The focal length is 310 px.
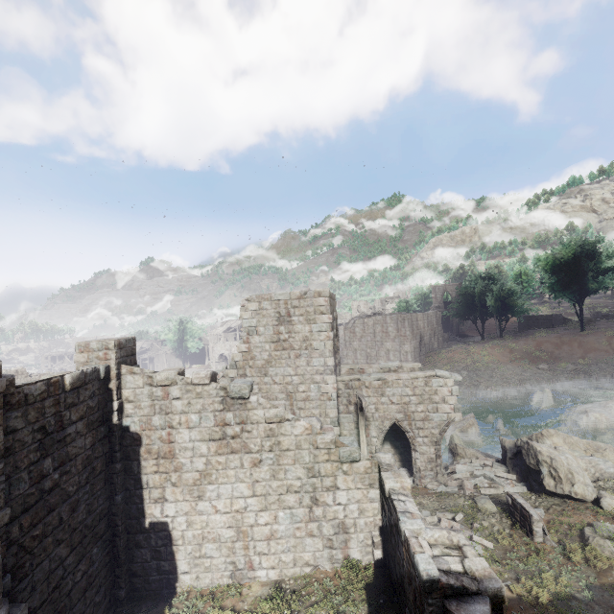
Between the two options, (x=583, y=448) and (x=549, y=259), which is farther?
(x=549, y=259)

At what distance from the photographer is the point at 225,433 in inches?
404

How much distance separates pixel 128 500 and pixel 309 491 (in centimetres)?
602

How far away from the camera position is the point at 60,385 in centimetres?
826

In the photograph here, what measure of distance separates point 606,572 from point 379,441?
8416mm

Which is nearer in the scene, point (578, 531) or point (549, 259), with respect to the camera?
point (578, 531)

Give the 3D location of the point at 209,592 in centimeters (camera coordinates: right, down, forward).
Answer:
(-314, 922, 991)

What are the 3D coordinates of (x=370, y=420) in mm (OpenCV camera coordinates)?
(3260, 5809, 15688)

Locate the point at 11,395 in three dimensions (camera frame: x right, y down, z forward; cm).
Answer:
(-665, 200, 692)

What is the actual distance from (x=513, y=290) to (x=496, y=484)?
130 feet

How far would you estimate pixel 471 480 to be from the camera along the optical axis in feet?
47.4

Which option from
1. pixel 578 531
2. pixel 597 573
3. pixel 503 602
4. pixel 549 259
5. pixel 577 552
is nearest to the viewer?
pixel 503 602

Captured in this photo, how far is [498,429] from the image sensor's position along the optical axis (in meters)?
25.7

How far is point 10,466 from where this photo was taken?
6766mm

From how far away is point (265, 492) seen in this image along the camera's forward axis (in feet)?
33.5

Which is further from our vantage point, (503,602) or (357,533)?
(357,533)

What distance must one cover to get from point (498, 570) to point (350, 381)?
8.52 metres

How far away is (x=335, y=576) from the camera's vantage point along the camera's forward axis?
391 inches

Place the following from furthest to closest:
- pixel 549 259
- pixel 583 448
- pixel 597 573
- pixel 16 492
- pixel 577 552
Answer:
pixel 549 259
pixel 583 448
pixel 577 552
pixel 597 573
pixel 16 492

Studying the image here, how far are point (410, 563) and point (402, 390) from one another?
32.6 feet

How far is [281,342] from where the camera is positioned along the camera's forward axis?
50.1ft

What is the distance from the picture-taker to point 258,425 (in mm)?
10297

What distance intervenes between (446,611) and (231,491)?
23.4ft
